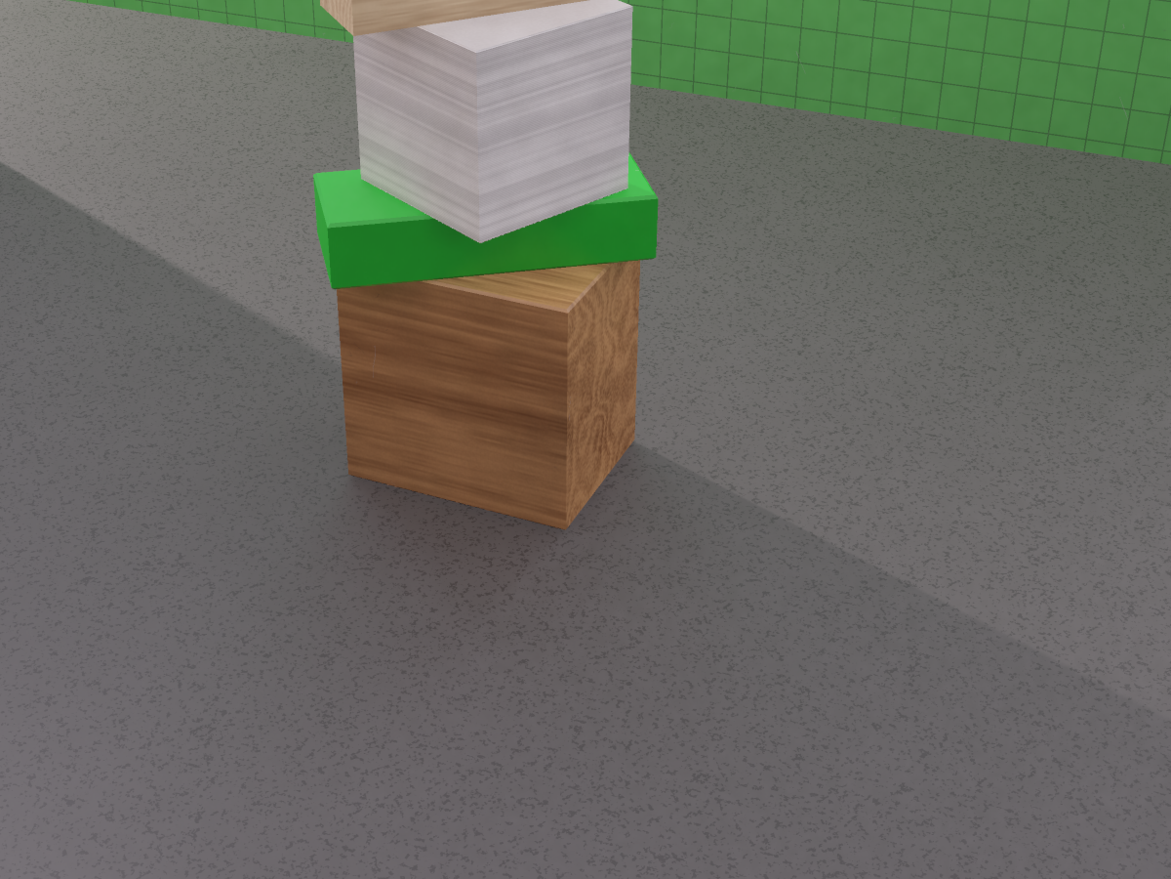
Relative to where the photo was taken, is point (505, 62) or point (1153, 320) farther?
point (1153, 320)

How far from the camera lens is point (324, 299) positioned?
0.77m

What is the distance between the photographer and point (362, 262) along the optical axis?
0.59 meters

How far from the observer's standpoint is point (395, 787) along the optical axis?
0.53 metres

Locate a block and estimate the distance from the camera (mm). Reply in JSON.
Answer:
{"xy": [494, 386], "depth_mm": 614}

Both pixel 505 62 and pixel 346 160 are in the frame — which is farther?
pixel 346 160

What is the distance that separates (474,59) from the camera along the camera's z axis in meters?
0.54

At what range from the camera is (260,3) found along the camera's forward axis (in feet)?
4.35

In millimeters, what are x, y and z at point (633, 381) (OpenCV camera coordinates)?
(17, -21, 665)

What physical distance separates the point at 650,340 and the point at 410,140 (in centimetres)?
18.8

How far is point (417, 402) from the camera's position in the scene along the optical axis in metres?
0.63

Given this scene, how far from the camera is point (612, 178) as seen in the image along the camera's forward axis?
602mm

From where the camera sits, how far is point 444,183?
57.7cm

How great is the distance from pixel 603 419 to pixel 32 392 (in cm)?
22.3

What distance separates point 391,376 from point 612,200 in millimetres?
96

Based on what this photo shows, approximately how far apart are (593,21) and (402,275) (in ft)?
0.33

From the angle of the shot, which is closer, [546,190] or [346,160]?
[546,190]

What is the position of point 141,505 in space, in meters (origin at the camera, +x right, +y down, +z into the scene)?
(-0.152, 0.023, 0.643)
